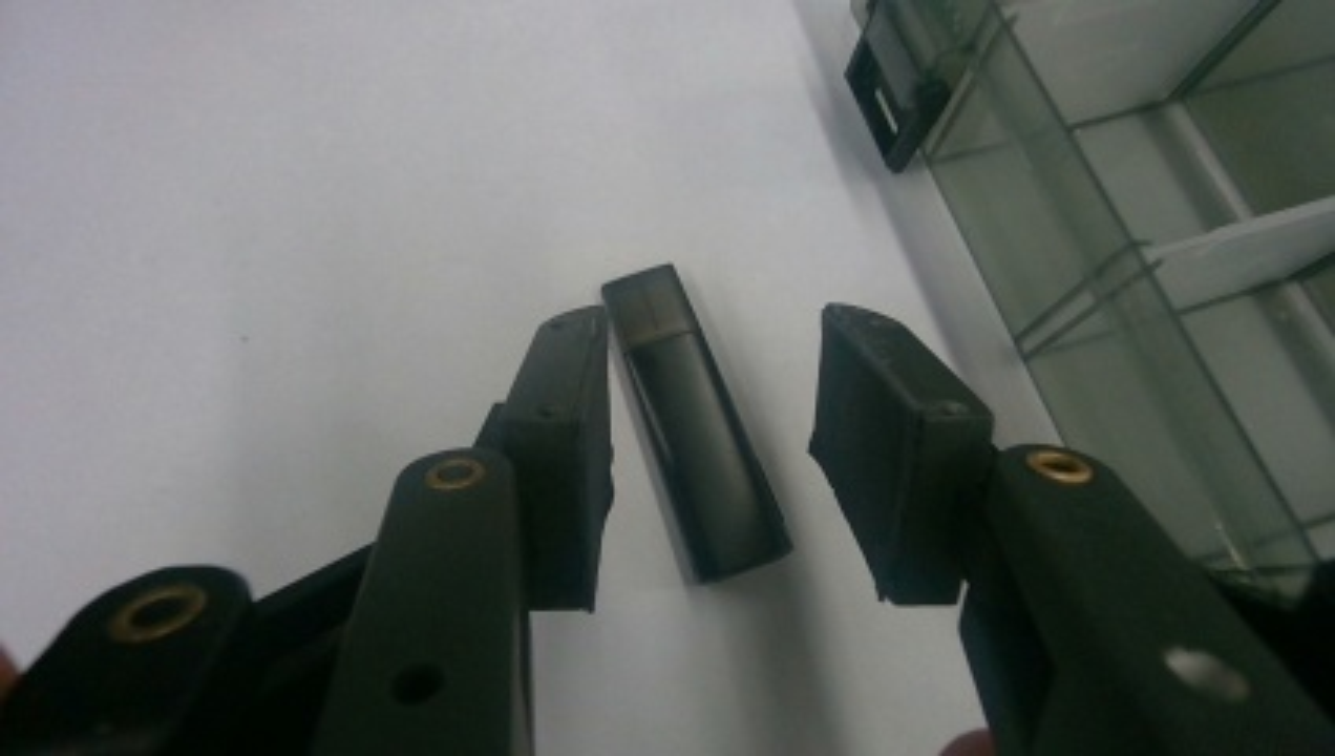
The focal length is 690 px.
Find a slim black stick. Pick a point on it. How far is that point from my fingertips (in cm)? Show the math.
Where the fingertips would meet: pixel (720, 417), depth ≈ 11.2 cm
Slim black stick: pixel (694, 426), depth ≈ 12.6 cm
Ahead = object depth - fingertip depth = 12.6 - 11.2 = 1.4 cm
Right of the fingertips ≈ -0.4 cm
Down from the fingertips ≈ 0.3 cm
Distance = sqrt(ahead^2 + right^2 + down^2) = sqrt(1.4^2 + (-0.4)^2 + 0.3^2) = 1.5 cm
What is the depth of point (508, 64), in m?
0.163
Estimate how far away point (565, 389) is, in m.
0.082
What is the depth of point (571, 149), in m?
0.155
